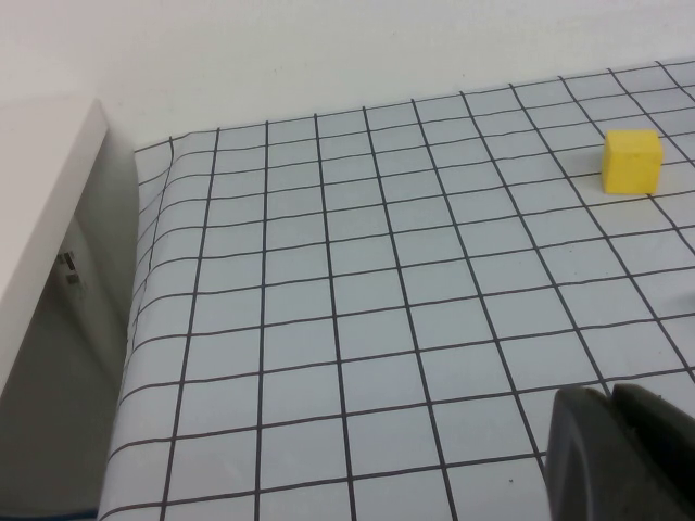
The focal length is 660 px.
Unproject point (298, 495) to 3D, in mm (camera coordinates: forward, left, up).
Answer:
(367, 29, -127)

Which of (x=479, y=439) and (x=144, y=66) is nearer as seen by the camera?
(x=479, y=439)

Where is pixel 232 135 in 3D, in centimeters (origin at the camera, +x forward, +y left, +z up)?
(71.7, 12.7, 14.3)

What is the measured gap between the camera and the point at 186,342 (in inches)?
18.57

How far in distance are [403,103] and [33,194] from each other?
1.272ft

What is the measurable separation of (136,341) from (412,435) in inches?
8.69

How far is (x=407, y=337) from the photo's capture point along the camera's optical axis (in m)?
0.453

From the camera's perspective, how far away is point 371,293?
0.492 m

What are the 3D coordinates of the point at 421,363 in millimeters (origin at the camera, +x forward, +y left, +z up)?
(433, -47, -63)

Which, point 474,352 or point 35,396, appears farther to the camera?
point 35,396

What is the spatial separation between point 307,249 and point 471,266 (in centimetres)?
13.5

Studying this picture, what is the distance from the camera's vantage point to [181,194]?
63.3 centimetres

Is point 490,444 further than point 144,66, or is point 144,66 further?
point 144,66

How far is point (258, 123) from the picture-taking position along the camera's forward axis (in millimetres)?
732

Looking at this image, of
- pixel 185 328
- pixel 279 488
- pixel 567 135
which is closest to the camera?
pixel 279 488

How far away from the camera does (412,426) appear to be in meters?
0.395

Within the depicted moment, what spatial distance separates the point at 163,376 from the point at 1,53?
0.419 m

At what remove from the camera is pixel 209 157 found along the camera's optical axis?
684mm

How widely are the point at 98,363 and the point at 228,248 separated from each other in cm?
38.8

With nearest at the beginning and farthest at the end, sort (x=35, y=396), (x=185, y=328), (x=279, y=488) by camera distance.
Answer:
(x=279, y=488)
(x=185, y=328)
(x=35, y=396)

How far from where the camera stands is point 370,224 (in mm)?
561

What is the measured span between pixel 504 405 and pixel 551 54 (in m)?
0.454

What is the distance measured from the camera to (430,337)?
1.479 feet
